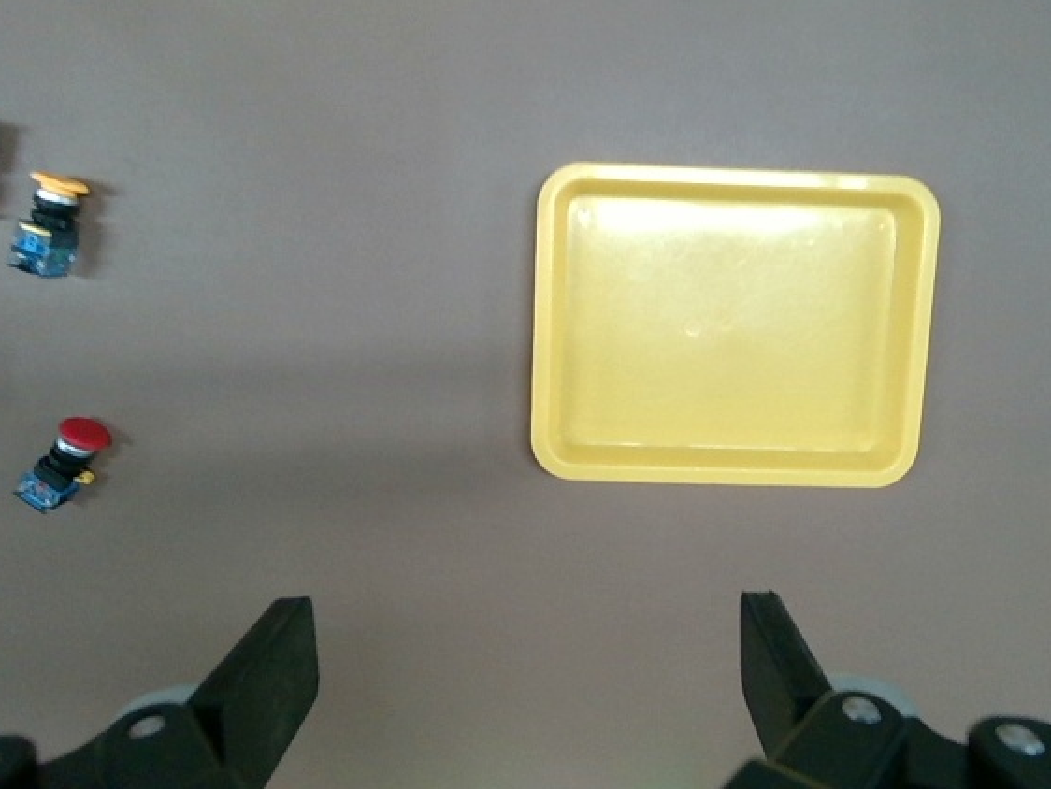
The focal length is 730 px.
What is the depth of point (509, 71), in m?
0.59
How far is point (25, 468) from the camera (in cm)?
62.9
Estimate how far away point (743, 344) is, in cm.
63.0
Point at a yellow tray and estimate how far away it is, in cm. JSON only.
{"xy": [732, 320], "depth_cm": 62.7}
